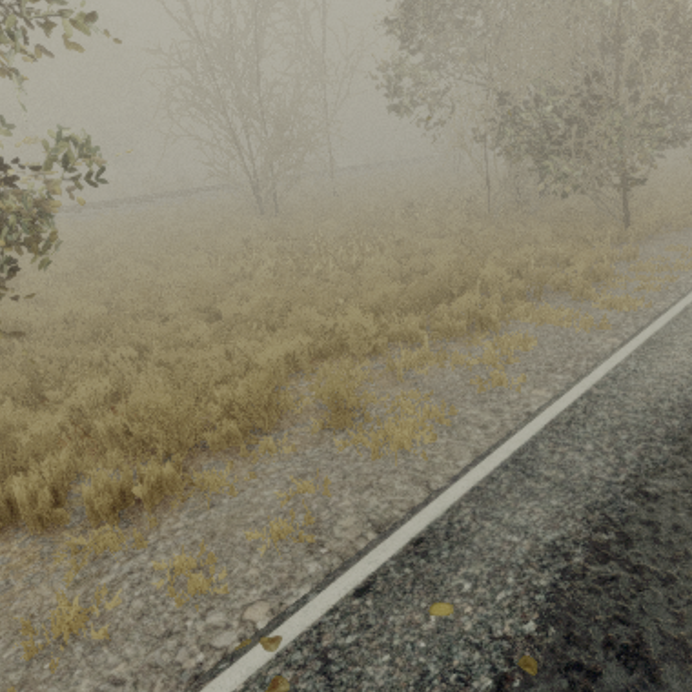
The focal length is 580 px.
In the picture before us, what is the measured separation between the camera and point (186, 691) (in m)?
3.46

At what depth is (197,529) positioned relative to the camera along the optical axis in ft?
16.5

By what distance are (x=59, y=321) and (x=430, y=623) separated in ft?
32.5

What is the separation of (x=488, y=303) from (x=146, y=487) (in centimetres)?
613

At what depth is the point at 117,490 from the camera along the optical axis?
17.7ft

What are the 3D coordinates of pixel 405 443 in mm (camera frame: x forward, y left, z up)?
(5698, -604, -957)

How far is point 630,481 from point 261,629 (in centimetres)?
296

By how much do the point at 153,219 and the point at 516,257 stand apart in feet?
54.7

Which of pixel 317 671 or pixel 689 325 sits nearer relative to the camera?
pixel 317 671

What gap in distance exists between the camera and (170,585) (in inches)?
174

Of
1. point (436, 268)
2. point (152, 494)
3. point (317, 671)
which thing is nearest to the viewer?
point (317, 671)

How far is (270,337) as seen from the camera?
925 cm

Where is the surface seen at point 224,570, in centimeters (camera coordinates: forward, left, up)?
(441, 87, -165)

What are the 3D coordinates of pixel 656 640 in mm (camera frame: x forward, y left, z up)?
(3048, -1714, -1620)

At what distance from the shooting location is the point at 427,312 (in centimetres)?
1009

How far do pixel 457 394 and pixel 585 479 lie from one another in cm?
240

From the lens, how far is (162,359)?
8.50 meters

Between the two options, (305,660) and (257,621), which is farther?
(257,621)

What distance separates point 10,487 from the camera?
5451 mm

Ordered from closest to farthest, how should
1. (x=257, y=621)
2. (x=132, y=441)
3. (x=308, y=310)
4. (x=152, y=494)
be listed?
(x=257, y=621) < (x=152, y=494) < (x=132, y=441) < (x=308, y=310)

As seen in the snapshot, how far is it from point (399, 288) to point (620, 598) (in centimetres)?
792

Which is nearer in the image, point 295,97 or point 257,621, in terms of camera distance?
point 257,621

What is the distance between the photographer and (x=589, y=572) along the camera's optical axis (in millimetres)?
3605
